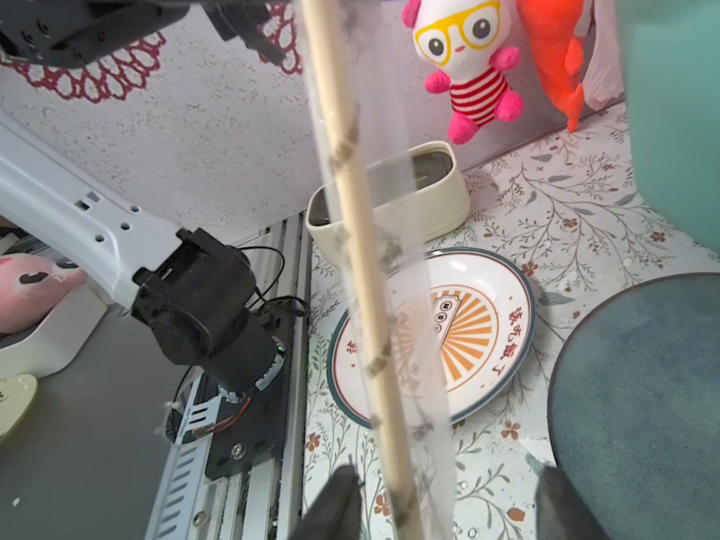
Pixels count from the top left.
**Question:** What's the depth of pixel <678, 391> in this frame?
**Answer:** Roughly 250 mm.

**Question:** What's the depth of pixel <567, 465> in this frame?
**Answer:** Roughly 243 mm.

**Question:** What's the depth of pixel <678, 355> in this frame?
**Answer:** Roughly 264 mm.

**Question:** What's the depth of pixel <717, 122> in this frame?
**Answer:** Roughly 246 mm.

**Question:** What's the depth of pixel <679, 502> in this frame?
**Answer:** Roughly 212 mm.

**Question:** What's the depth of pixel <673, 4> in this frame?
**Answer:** Roughly 234 mm.

